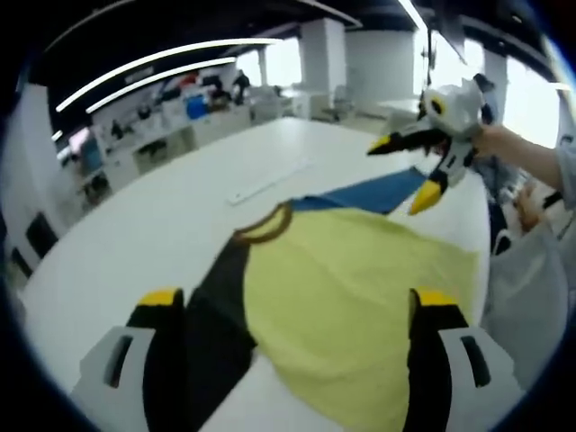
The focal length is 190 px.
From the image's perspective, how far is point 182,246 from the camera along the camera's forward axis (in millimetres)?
353

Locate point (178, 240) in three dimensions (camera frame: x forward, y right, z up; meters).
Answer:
(0.365, -0.258, -0.067)

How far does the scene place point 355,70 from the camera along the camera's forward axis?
3.687 meters

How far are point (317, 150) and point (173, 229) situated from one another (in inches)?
21.49

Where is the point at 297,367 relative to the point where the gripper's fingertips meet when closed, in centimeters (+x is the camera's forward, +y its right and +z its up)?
(5.0, 0.5, -14.0)

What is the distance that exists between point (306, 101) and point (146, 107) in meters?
4.571

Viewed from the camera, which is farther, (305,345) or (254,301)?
(254,301)

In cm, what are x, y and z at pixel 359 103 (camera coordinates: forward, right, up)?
(417.0, 165.0, 272.9)

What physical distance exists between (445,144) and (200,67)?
6614 mm

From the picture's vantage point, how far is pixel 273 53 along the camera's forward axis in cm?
391.9

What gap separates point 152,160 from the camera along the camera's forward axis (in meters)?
3.289

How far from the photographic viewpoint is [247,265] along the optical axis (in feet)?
1.014

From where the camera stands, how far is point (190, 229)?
15.52 inches

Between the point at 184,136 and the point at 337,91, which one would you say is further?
the point at 337,91

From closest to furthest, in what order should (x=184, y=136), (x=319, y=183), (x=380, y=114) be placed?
(x=319, y=183) < (x=184, y=136) < (x=380, y=114)

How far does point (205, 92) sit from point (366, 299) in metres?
5.184

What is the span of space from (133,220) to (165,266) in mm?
276

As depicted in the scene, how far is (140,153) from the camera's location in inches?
128.64

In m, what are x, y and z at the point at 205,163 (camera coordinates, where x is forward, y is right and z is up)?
(0.688, -0.356, 0.188)

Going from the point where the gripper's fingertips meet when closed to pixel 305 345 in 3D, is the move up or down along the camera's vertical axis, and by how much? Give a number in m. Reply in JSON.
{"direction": "down", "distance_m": 0.120}

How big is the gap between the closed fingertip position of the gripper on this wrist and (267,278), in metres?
0.178

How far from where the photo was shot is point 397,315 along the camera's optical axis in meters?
0.214

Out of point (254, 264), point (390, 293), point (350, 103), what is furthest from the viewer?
point (350, 103)

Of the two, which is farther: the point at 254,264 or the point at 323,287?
the point at 254,264

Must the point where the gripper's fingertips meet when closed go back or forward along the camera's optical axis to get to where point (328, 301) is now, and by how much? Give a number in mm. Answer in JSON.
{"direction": "forward", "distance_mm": 125}

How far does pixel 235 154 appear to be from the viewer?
0.722m

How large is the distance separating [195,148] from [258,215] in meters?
2.173
